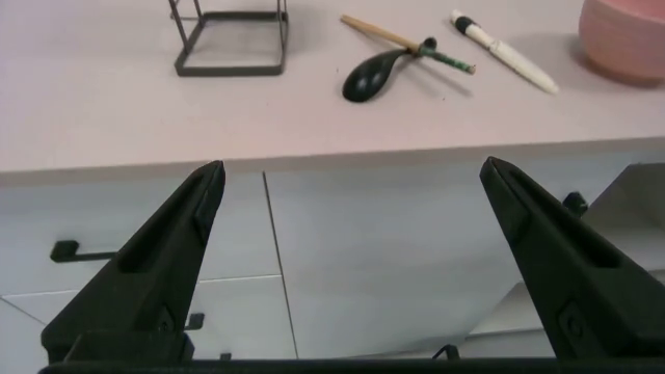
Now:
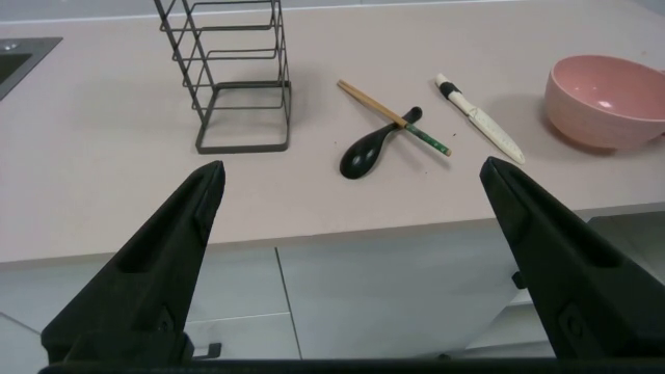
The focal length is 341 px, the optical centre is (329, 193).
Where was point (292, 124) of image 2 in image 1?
[288, 52]
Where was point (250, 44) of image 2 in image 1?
out of view
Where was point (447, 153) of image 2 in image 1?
[470, 70]
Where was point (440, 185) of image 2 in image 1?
[460, 111]
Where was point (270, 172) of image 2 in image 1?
[260, 95]
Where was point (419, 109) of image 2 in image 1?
[433, 40]
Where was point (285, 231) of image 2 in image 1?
[274, 150]
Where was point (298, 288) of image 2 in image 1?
[291, 237]
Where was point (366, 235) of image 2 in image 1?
[372, 158]
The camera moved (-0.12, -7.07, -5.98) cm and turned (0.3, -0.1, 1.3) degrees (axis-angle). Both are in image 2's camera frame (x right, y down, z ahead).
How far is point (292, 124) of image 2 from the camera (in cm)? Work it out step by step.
In image 1: (288, 52)
Lens distortion: small
Corrected for the turn = (288, 52) rotated by (-0.3, 0.1, -1.3) degrees = (286, 55)
Shift in y = 55 - 124 = -69 px
Pixels from centre = 55 - 193 = -138 px
Depth = (focal length * move down - pixels from centre * move ahead) / shift = (341 * (-7.07) - (-138) * (-5.98)) / (-69) = (-2410.87 - 825.24) / (-69) = -3236.11 / (-69) = 46.9 cm
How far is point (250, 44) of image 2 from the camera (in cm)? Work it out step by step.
In image 1: out of view, so can't triangulate
Depth by eye ≈ 64.8 cm
